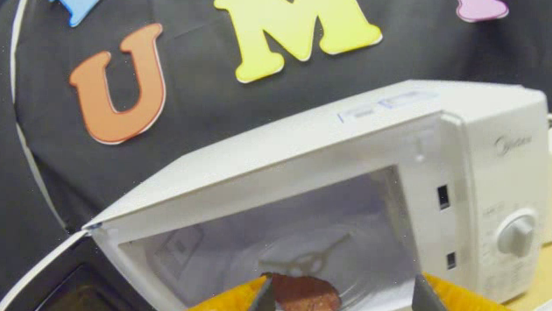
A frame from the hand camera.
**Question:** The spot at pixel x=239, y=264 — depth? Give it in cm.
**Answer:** 41

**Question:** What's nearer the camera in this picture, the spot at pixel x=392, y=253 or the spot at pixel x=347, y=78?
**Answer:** spot at pixel x=392, y=253

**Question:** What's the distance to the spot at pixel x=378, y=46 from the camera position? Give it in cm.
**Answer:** 59

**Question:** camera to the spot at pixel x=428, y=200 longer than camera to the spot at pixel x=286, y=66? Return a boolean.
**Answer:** False

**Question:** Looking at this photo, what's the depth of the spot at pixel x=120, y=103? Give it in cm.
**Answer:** 68

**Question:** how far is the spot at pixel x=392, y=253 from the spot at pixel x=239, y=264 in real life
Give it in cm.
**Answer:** 23

